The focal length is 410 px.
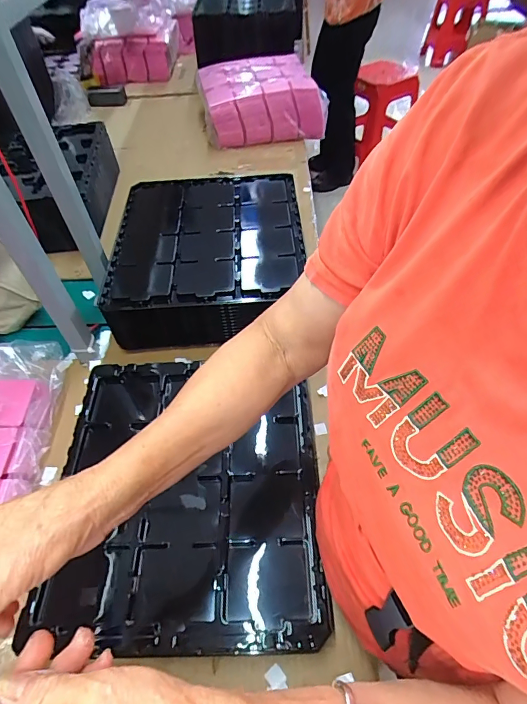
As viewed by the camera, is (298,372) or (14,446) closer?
(298,372)

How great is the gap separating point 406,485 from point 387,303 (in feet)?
0.365

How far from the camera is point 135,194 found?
0.851 m

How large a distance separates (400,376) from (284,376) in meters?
0.162

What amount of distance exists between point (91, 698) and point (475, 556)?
0.213 meters

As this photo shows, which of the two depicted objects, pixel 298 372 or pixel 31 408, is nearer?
pixel 298 372

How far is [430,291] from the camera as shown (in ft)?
0.756

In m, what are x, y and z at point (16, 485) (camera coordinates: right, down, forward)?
(-0.333, 0.180, 0.555)

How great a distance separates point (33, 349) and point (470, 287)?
675mm

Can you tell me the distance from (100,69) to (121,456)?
1666 mm

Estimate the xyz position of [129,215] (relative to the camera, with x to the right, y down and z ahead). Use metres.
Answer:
(-0.270, -0.276, 0.831)

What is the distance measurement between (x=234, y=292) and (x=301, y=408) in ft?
0.728

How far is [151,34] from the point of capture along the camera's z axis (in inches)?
60.56

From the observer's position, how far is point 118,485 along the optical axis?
27.9 centimetres

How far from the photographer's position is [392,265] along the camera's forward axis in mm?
253

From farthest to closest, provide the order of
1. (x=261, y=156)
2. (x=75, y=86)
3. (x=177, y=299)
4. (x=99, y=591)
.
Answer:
(x=75, y=86) > (x=261, y=156) > (x=177, y=299) > (x=99, y=591)

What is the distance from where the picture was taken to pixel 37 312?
794mm

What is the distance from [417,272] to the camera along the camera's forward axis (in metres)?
0.236

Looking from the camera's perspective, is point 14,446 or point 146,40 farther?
point 146,40

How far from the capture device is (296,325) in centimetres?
35.9

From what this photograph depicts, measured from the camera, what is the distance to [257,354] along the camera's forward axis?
1.232ft

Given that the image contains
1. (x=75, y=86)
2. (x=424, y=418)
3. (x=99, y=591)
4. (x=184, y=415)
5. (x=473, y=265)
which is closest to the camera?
(x=473, y=265)

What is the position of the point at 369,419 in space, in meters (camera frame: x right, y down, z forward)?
(0.068, 0.043, 0.266)
